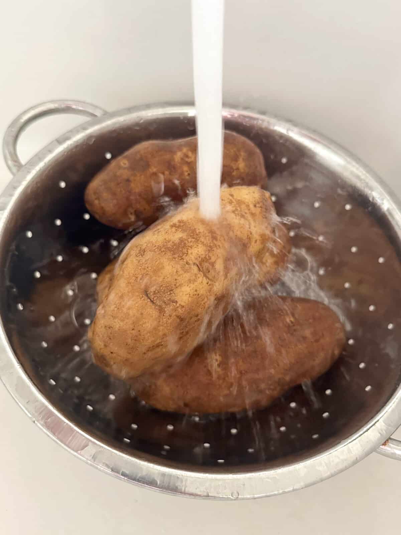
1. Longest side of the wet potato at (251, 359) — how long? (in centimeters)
It's about 12.0 cm long.
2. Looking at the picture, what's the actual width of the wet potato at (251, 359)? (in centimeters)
5.6 cm or so.
